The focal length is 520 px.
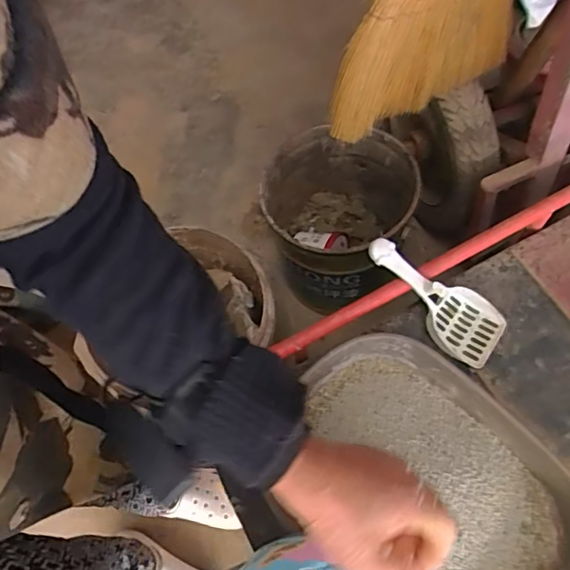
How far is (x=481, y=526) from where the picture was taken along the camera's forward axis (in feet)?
1.988

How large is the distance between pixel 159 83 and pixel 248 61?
13.25 inches

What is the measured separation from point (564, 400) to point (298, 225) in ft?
2.311

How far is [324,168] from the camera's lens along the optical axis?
1.180 metres

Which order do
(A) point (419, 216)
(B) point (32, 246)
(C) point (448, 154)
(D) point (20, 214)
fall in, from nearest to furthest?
(D) point (20, 214) < (B) point (32, 246) < (C) point (448, 154) < (A) point (419, 216)

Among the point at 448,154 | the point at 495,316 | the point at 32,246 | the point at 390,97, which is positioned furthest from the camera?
the point at 448,154

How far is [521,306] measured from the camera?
76.2 centimetres

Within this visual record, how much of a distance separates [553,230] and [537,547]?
17.81 inches

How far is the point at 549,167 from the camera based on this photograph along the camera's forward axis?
0.919 meters

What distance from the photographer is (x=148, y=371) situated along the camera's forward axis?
316mm

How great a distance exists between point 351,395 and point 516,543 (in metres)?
0.260

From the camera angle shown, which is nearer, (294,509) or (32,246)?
(32,246)

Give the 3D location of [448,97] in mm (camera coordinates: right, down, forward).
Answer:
(292, -335, 935)

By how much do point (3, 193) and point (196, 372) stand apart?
145mm

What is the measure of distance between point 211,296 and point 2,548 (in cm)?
41.9

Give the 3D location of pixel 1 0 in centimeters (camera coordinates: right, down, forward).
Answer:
(-9.8, -9.8, 18.0)

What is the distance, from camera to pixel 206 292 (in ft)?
1.067

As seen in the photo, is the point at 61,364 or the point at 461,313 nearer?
the point at 61,364

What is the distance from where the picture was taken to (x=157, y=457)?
317 mm

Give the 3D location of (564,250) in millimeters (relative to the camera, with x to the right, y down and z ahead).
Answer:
(423, -52, 791)

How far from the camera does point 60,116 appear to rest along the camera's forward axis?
0.746ft

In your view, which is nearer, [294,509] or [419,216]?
[294,509]

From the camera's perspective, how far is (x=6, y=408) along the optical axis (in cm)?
40.7
